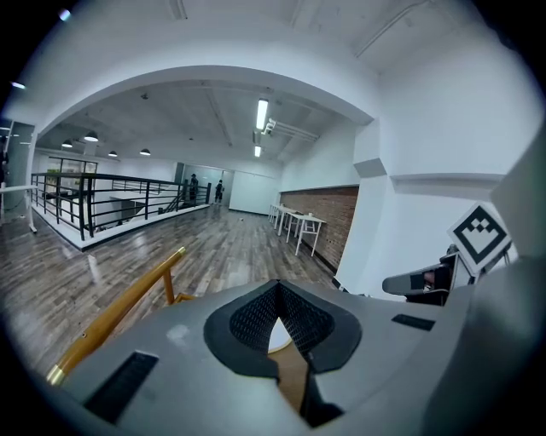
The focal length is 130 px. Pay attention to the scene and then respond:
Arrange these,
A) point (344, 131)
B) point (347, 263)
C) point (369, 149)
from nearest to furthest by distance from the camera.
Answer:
1. point (369, 149)
2. point (347, 263)
3. point (344, 131)

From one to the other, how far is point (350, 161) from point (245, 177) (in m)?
4.594

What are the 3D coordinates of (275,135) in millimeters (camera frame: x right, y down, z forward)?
(4, -2691, 3835)

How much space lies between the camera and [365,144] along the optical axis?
3.937ft

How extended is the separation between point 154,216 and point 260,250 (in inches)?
113.90

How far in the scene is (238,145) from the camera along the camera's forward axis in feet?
16.709

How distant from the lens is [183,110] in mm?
2805

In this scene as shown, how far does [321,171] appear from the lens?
262.9 centimetres

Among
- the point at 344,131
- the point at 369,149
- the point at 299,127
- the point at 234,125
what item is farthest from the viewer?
the point at 234,125

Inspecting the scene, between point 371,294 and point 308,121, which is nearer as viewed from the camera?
point 371,294

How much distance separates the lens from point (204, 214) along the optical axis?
4.447 m

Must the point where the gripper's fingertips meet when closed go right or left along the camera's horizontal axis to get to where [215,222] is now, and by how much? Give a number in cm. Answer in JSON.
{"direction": "left", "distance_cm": 182.2}

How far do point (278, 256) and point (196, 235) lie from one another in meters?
1.724

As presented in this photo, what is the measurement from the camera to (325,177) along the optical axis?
2.442 m

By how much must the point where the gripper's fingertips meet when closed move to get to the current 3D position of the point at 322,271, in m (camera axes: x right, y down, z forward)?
(0.743, 0.823, 1.848)

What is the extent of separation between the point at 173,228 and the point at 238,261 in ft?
6.130

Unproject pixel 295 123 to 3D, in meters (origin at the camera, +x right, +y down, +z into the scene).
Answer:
(0.537, -2.561, 3.058)

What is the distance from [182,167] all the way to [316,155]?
5492 millimetres

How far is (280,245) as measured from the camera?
9.417 ft

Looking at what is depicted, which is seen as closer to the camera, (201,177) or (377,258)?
(377,258)

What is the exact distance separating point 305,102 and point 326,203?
2.160 metres

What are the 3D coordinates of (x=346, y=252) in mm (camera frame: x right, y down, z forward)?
(915, 452, 1524)

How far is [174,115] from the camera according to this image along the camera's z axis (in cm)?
298.2

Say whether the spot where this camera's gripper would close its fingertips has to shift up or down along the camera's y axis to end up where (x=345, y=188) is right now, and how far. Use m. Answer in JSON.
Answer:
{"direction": "up", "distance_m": 0.541}

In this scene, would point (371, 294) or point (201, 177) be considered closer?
point (371, 294)

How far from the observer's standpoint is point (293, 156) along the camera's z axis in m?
4.820

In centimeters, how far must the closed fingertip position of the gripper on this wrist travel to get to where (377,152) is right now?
157.1
